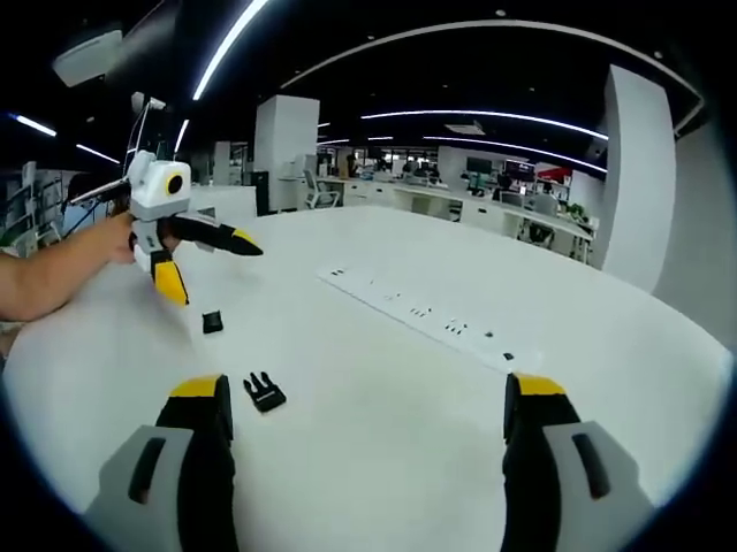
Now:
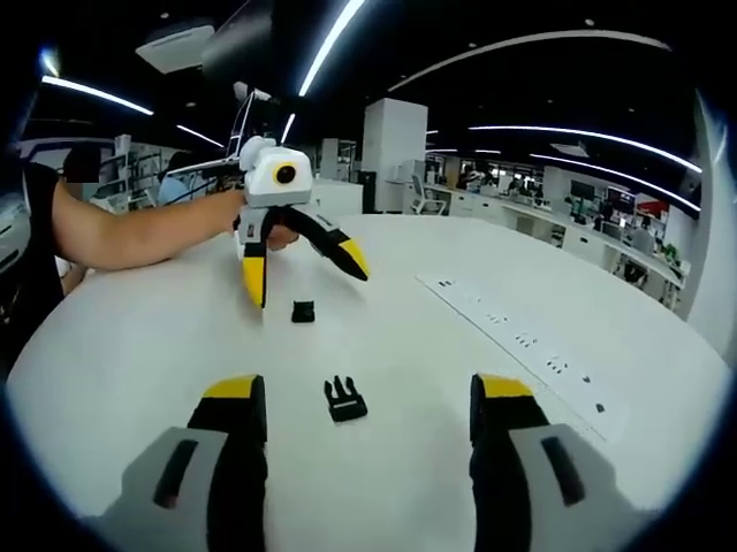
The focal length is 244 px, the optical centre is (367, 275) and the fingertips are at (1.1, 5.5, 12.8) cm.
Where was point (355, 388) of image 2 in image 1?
[271, 380]
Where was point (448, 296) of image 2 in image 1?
[342, 283]
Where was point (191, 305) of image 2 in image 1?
[109, 335]
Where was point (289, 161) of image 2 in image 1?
[177, 171]
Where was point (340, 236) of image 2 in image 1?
[227, 229]
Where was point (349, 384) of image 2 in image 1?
[264, 378]
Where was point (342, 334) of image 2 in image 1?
[251, 335]
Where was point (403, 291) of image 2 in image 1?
[301, 286]
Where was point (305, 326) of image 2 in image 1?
[216, 334]
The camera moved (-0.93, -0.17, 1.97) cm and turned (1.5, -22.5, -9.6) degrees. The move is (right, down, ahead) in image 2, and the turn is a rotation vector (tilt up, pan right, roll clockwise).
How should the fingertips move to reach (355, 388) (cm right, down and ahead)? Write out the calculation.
Same point in image 1: (271, 380)
Lens distortion: too large to triangulate
Estimated depth ≈ 14.2 cm
Right of the camera ≈ -0.7 cm
Down from the camera ≈ 7.1 cm
Offset = (right, down, depth) - fingertips = (-0.7, 7.1, 14.2) - (1.1, 5.5, 12.8) = (-1.8, 1.6, 1.4) cm
Between the fingers? maybe
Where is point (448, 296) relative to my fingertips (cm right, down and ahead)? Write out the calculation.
Same point in image 1: (342, 283)
Lens distortion: too large to triangulate
Estimated depth ≈ 26.9 cm
Right of the camera ≈ 9.3 cm
Down from the camera ≈ 2.4 cm
Offset = (right, down, depth) - fingertips = (9.3, 2.4, 26.9) - (1.1, 5.5, 12.8) = (8.2, -3.1, 14.1) cm
Between the fingers? no
